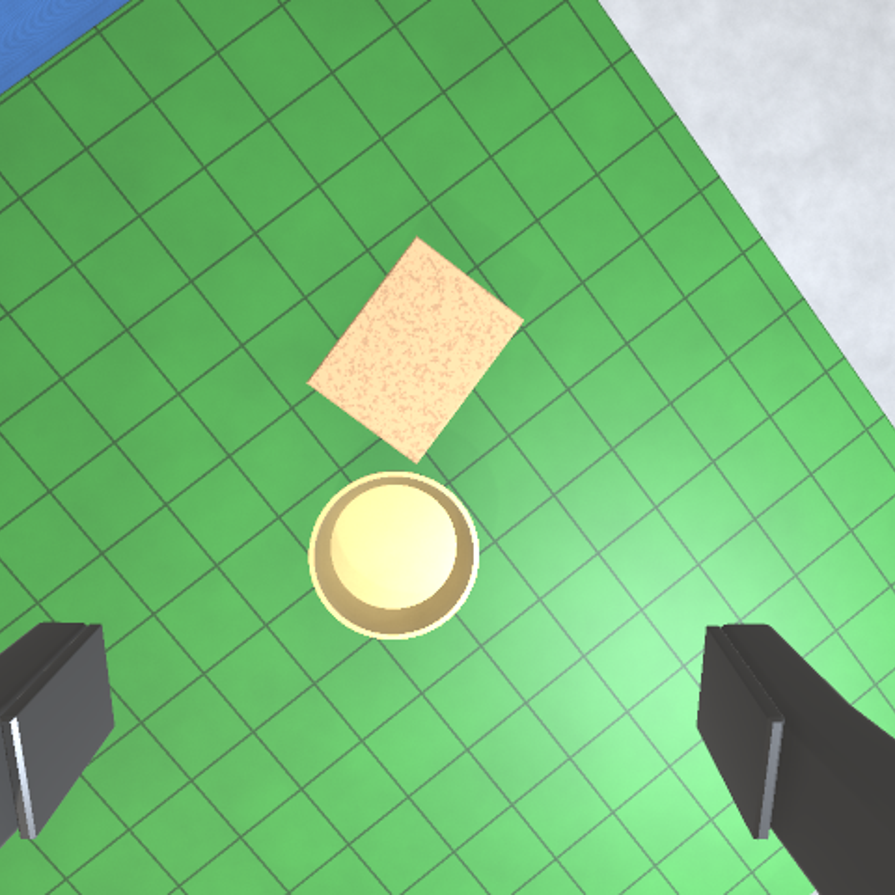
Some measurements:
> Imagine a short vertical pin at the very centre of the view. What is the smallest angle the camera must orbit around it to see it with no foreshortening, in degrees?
84 degrees
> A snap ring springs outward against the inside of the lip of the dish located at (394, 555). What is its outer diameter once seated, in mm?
74 mm
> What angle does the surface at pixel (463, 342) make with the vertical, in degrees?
90 degrees
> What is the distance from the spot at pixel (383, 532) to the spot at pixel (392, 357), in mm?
89 mm
